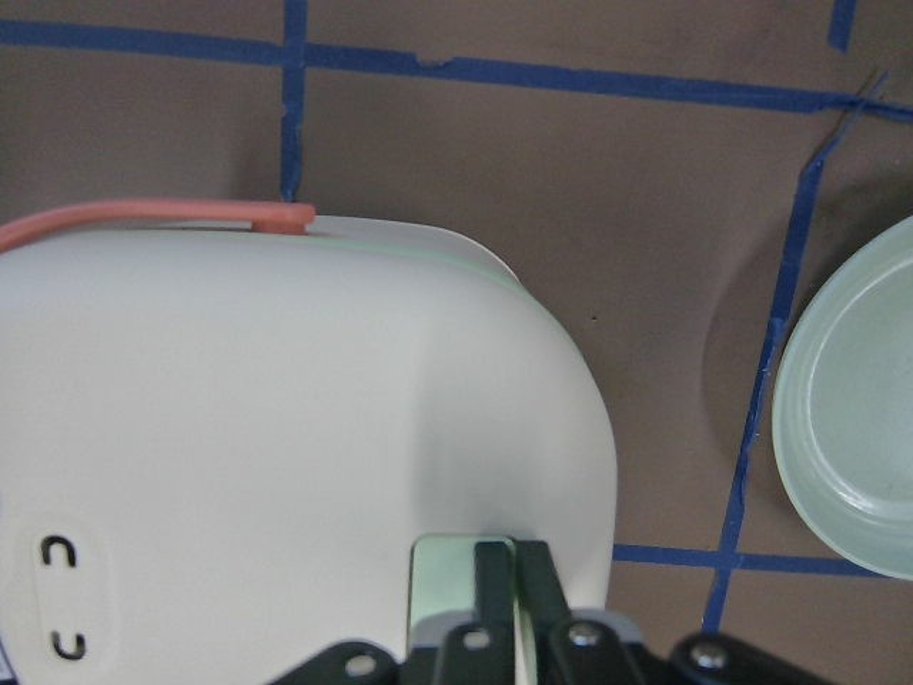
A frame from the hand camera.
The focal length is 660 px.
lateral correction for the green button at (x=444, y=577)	left
